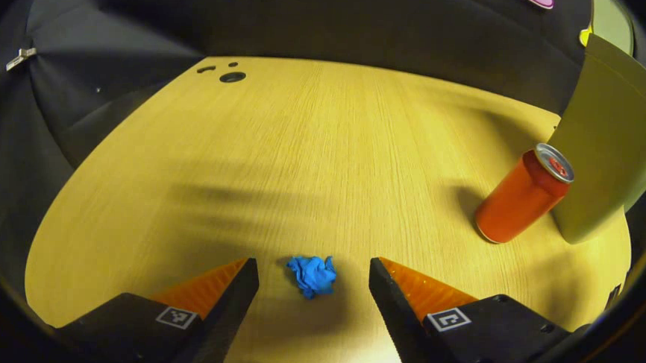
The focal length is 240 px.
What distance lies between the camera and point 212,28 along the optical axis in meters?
0.375

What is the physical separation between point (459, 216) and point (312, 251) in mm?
171

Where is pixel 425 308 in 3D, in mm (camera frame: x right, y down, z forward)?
(48, 68, 90)

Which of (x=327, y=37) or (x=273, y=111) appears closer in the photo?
(x=273, y=111)

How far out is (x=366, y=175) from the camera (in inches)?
10.63

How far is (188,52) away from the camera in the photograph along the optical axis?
16.89 inches

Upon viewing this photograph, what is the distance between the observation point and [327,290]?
0.170 metres

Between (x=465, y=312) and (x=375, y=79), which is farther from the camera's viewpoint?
(x=375, y=79)

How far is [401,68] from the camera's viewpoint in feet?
1.516

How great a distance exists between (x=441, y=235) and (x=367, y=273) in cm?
9.2

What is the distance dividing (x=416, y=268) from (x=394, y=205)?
0.080 meters

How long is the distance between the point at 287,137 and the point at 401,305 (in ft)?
0.845

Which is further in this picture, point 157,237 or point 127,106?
point 127,106

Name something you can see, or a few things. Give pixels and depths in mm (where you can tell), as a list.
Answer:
- wooden desktop (312,144): 295 mm
- crumpled paper (312,276): 171 mm
- garbage bin (611,137)
- pop can (524,193)

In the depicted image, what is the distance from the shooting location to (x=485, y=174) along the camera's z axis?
0.291 meters

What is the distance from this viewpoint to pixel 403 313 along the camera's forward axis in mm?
89

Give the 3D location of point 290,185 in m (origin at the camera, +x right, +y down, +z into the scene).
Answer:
(-0.034, 0.005, 0.249)

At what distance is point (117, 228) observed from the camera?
178 mm
